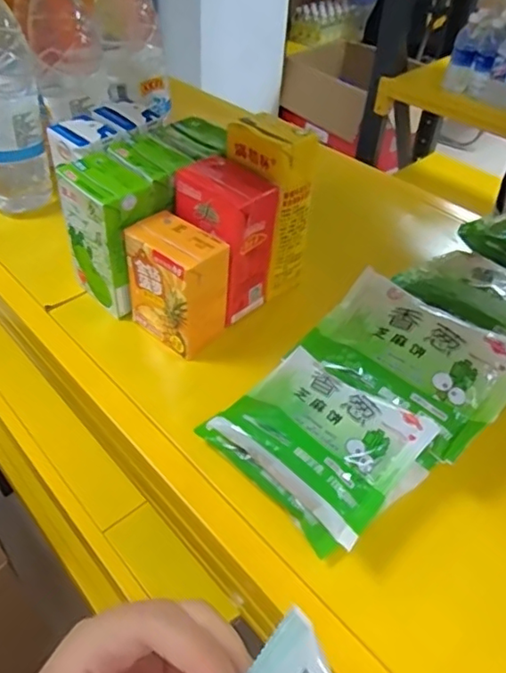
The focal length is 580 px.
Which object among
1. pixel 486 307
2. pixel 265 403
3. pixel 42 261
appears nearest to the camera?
pixel 265 403

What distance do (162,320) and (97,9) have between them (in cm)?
31.8

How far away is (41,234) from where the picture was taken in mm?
554

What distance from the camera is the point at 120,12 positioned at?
21.27 inches

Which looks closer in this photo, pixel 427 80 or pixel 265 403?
pixel 265 403

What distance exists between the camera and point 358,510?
31.3 centimetres

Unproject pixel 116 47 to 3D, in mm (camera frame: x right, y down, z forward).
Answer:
(-131, -278, 539)

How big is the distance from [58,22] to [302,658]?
1.674 ft

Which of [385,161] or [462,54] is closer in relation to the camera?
[462,54]

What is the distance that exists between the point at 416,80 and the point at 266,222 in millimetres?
1765

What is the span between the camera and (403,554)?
0.329m

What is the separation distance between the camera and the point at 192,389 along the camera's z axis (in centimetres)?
42.5

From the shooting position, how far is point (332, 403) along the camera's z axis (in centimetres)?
33.9

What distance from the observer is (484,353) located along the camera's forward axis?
1.194 ft

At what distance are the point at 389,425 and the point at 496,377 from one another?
2.99 inches

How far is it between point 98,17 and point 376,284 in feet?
1.204

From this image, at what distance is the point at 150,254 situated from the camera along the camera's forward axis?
0.386 m

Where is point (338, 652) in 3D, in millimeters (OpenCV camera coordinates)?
(40, 152, 291)

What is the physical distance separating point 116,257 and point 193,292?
0.070 metres

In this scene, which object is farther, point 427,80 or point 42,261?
point 427,80

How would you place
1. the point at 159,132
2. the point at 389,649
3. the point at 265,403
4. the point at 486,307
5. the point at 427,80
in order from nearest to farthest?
the point at 389,649, the point at 265,403, the point at 486,307, the point at 159,132, the point at 427,80

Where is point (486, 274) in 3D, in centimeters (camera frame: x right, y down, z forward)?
(16.1, -4.4, 42.4)

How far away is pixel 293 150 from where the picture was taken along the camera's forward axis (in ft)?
1.290
